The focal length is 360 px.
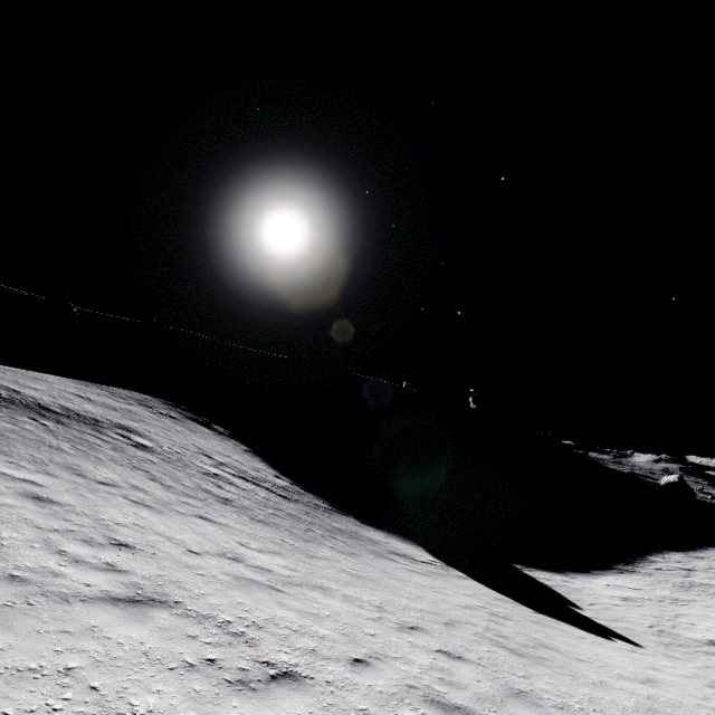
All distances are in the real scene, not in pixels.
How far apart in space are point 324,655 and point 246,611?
138 centimetres

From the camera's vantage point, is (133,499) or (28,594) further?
(133,499)

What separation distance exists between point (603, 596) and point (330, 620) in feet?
57.1

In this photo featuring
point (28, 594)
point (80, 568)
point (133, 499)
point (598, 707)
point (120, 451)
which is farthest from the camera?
point (120, 451)

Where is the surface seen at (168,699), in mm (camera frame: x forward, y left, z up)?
(3191, 1690, -3057)

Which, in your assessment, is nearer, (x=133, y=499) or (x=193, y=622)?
(x=193, y=622)

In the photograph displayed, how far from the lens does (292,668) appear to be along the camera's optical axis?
4305mm

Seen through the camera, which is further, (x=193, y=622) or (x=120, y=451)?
(x=120, y=451)

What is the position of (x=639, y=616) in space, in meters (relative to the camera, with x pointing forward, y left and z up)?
(14.59, -11.52, -10.56)

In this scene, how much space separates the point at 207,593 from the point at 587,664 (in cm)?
881

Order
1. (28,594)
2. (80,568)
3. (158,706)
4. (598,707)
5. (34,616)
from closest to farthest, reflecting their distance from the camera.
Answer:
(158,706)
(34,616)
(28,594)
(80,568)
(598,707)

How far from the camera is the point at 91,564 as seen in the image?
17.6 ft

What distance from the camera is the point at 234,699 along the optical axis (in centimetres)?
346

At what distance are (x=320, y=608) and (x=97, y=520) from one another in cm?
473

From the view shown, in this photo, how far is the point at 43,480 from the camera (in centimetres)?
817

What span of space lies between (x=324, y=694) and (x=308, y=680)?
0.83 ft

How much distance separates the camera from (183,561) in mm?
6719

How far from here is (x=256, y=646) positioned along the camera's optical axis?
14.9ft

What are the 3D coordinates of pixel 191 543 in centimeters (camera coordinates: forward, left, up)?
(781, 362, -406)

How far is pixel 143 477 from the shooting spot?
11828 mm

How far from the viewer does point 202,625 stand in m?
4.66

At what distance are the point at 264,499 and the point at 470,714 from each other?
1280 cm

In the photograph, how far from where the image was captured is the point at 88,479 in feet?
30.9
